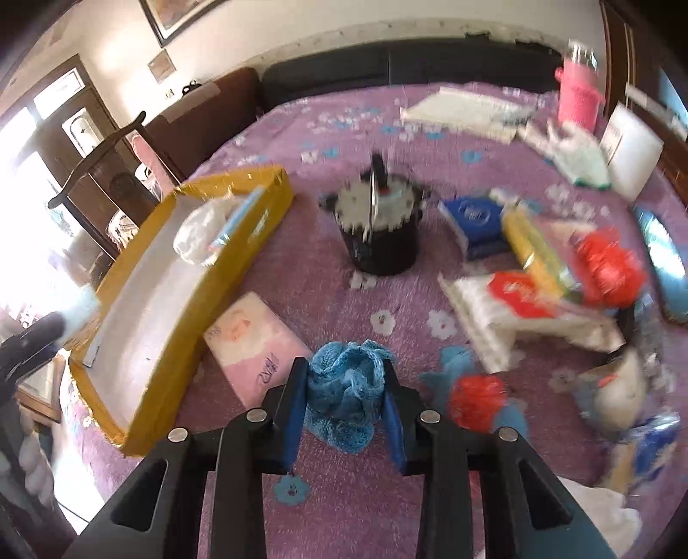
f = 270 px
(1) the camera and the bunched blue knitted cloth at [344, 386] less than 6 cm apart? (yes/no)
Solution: no
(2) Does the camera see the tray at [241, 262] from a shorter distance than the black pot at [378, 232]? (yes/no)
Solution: no
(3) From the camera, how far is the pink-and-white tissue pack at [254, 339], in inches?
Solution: I'd say 6.6 in.
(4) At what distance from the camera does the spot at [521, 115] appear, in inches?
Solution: Estimated at 10.1 in.
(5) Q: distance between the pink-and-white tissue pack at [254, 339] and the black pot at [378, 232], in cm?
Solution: 10.5 cm or so.
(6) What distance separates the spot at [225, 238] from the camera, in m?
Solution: 0.226 m, roughly.
